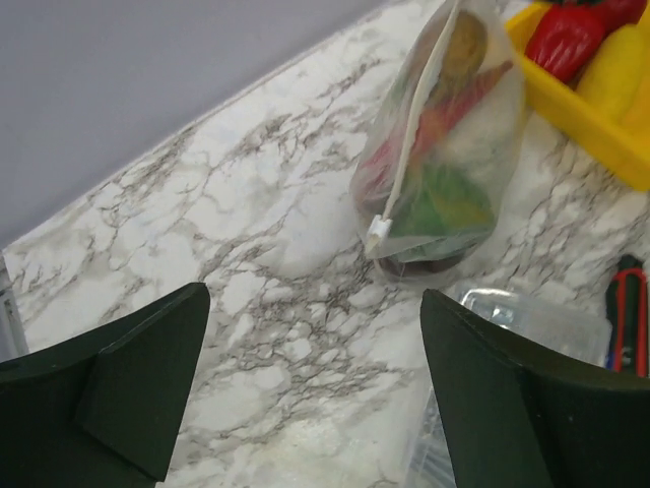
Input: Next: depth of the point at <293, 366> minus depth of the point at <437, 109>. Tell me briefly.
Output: Estimated 15.4 centimeters.
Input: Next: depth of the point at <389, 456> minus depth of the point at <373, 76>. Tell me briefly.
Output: Estimated -15.6 centimeters.
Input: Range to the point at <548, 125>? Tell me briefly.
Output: Maybe 46.2 centimeters.
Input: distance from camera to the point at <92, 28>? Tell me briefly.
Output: Roughly 40.9 centimeters.
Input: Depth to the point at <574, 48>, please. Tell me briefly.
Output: The point at <574, 48> sits about 42.4 centimeters away.
